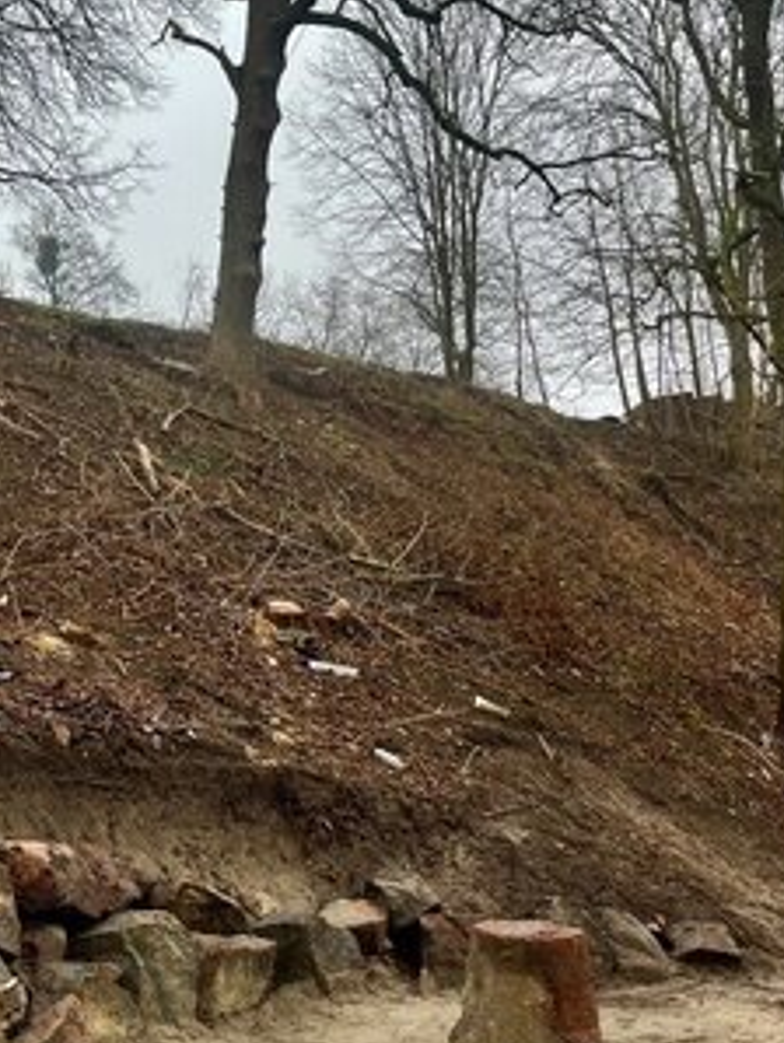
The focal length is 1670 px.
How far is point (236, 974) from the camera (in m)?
5.922
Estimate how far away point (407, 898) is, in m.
6.881
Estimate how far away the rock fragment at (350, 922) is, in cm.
662.1
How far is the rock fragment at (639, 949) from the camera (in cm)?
710.2
